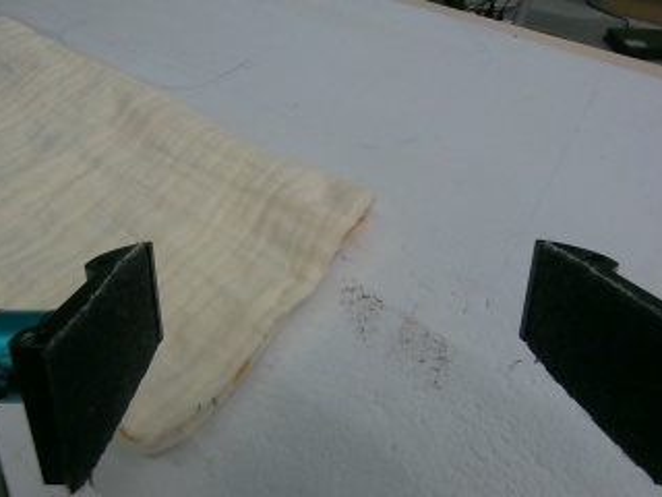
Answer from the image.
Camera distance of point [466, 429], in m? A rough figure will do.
Around 0.15 meters.

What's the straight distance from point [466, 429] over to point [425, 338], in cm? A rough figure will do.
~4 centimeters

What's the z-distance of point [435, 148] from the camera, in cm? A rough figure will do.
Looks like 26 centimeters.

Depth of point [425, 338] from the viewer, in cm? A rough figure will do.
About 18 centimeters.

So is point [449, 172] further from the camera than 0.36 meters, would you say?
No.

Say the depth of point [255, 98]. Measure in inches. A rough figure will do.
Point [255, 98] sits about 11 inches away.

